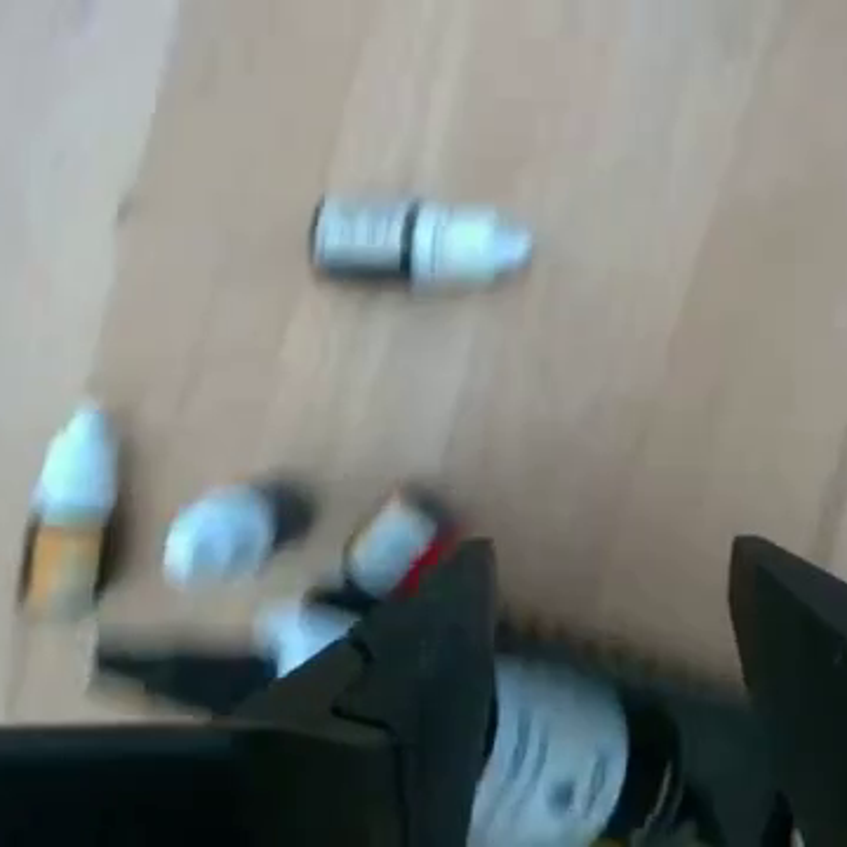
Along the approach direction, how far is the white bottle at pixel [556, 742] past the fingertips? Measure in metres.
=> 0.017
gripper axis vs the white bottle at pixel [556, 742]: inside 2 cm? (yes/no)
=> no
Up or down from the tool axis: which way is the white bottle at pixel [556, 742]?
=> down
